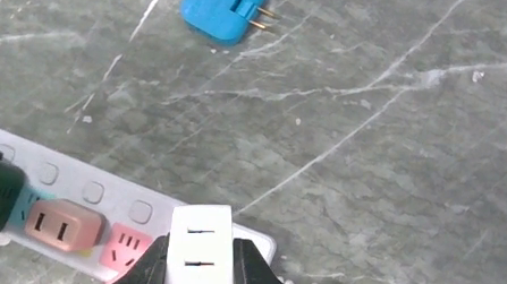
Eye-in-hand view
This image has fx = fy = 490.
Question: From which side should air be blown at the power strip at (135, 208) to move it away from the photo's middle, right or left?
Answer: right

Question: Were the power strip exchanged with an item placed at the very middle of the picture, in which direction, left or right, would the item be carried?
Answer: left

